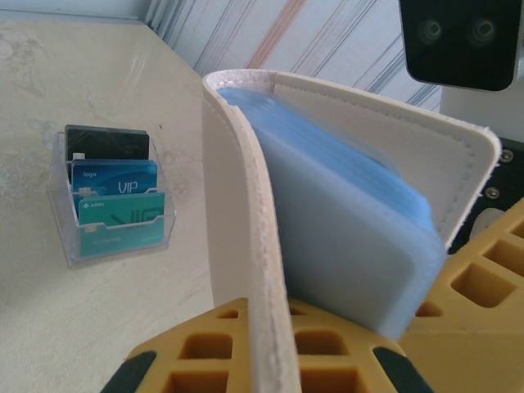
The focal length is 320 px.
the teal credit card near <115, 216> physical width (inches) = 2.3
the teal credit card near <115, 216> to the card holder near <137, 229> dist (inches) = 1.0
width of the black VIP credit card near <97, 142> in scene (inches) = 1.3
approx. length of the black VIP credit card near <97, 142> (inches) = 3.3
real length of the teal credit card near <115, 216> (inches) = 3.3
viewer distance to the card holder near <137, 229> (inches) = 13.1
